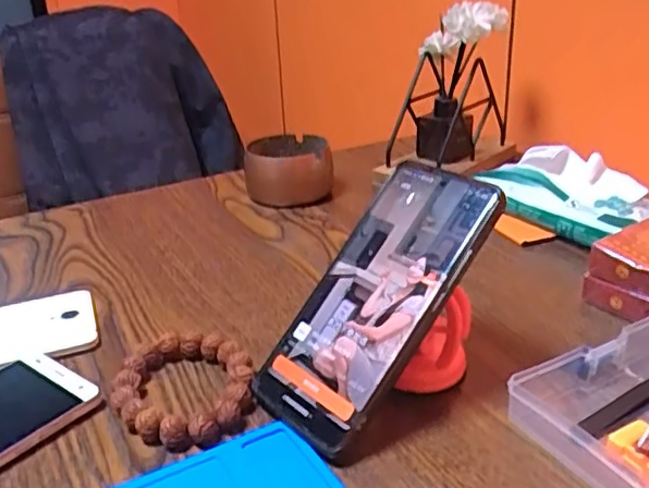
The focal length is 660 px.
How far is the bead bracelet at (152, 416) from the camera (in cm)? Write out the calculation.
Opposite edges: (109, 396), (253, 396)
Actual size ≈ 8.2 cm
Apparent size = 253 - 109 = 144 px
Depth = focal length * actual size / apparent size = 660 * 8.2 / 144 = 37.6 cm
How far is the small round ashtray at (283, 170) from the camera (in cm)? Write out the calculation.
Opposite edges: (243, 168), (333, 168)
Actual size ≈ 9.0 cm
Apparent size = 333 - 243 = 90 px
Depth = focal length * actual size / apparent size = 660 * 9.0 / 90 = 66.0 cm
